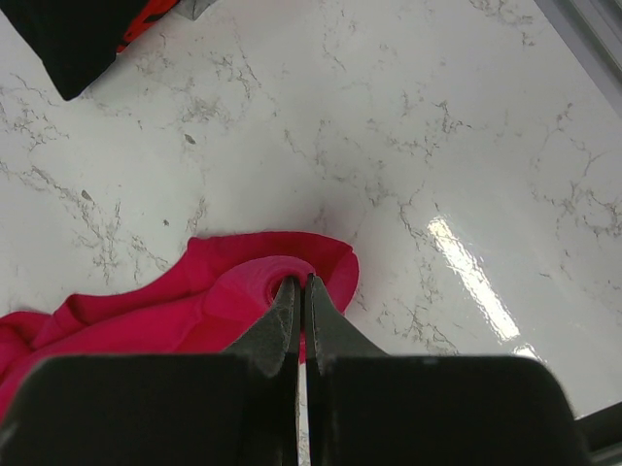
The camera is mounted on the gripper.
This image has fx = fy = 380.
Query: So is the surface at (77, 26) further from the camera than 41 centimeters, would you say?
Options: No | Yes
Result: No
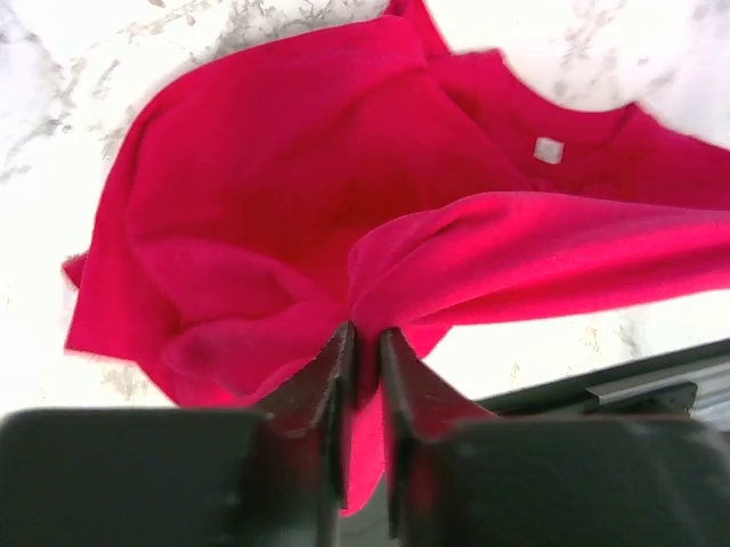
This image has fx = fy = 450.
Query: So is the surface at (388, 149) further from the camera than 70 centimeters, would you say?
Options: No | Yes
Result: No
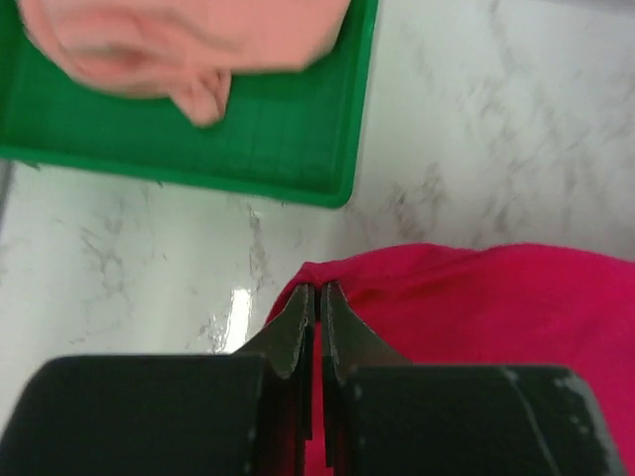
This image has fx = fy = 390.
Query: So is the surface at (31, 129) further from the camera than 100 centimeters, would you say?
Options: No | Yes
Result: No
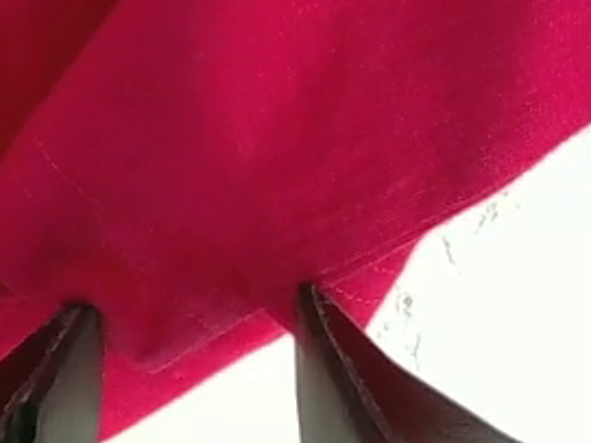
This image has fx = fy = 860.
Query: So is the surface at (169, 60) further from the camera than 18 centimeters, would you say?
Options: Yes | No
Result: No
